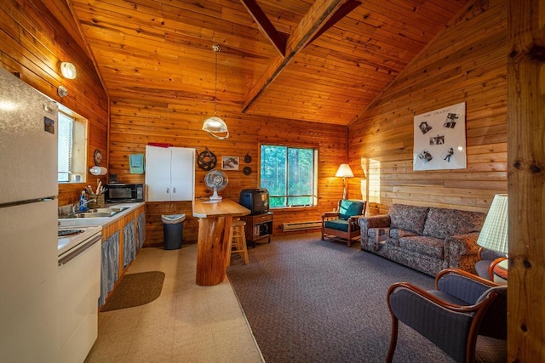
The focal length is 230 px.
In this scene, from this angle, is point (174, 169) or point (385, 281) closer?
point (385, 281)

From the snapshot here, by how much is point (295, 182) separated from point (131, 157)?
137 inches

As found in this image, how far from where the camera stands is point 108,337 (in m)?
1.89

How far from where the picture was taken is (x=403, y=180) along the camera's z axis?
4.41 metres

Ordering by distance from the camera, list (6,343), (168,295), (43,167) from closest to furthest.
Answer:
(6,343) → (43,167) → (168,295)

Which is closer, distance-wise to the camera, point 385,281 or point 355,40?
point 385,281

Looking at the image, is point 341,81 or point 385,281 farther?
point 341,81

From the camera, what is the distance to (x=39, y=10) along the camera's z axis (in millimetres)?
2246

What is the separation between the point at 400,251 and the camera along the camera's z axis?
348cm

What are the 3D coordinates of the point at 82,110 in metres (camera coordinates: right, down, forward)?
(-2.58, -0.97, 3.15)

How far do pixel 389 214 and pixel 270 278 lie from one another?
2.62 meters

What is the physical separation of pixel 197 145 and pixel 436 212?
14.4ft

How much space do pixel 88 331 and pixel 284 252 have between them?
2.90 meters

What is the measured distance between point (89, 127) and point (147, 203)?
1630 millimetres

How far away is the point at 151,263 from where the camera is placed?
357cm

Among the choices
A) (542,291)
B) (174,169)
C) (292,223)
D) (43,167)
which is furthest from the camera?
(292,223)

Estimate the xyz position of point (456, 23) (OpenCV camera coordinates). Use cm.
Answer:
(286, -246, 360)

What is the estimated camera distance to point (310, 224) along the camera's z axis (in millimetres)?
5559

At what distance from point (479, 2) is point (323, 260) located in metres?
4.41

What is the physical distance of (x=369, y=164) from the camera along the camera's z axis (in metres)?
5.25

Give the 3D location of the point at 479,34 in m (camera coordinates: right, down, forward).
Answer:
(2.97, -2.11, 3.32)

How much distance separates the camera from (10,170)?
85 centimetres

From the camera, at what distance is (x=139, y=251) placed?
3963 millimetres
